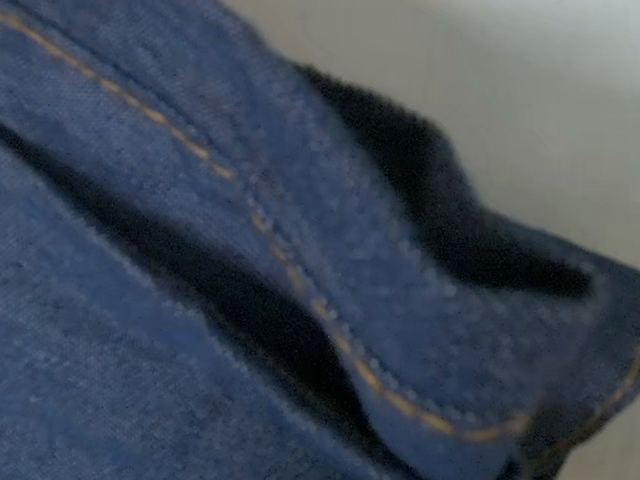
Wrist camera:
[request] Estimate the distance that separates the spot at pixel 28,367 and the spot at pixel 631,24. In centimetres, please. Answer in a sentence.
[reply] It comes to 13.2 centimeters.
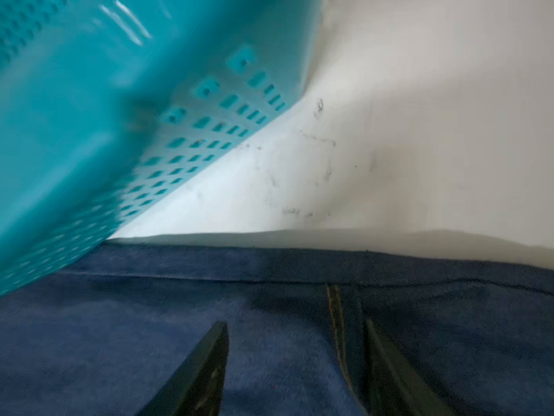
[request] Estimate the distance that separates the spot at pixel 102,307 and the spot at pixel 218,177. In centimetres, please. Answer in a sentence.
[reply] It comes to 9.9 centimeters.
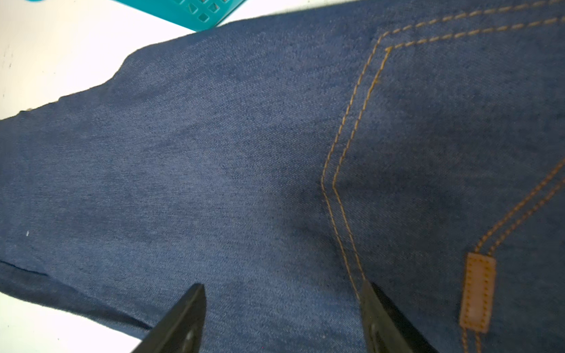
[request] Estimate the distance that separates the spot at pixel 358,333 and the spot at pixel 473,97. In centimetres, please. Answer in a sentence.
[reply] It comes to 12.2 centimeters.
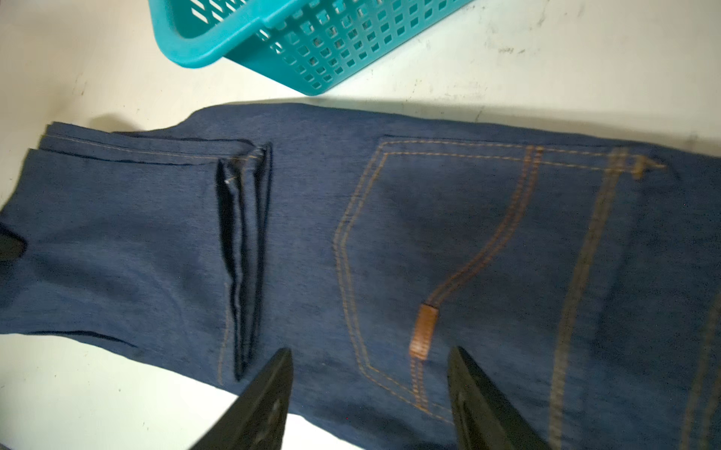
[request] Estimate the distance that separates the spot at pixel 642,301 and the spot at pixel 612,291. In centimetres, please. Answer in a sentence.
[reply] It comes to 1.2 centimeters.
